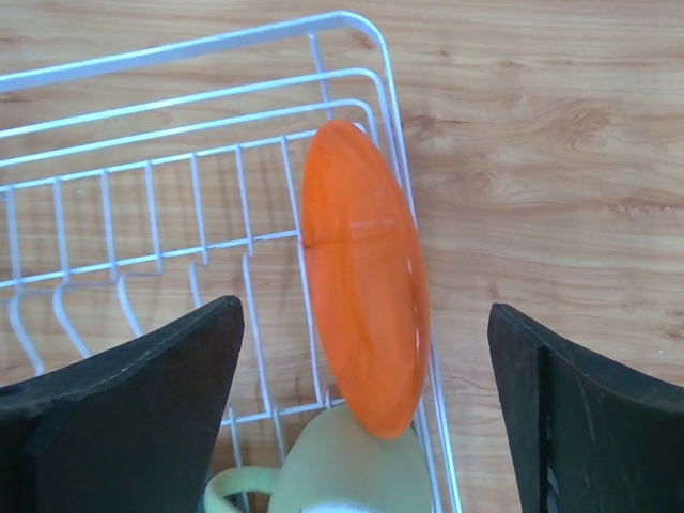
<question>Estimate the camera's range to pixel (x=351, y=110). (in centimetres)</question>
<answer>Roughly 31.8 centimetres</answer>
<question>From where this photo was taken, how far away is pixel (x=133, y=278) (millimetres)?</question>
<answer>Roughly 327 millimetres</answer>
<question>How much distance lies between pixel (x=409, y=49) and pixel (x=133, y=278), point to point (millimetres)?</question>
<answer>Roughly 249 millimetres</answer>
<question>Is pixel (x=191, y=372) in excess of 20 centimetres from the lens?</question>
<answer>No</answer>
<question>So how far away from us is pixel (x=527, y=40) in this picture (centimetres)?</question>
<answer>Roughly 30.9 centimetres</answer>
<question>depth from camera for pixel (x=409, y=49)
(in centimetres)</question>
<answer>Roughly 31.7 centimetres</answer>
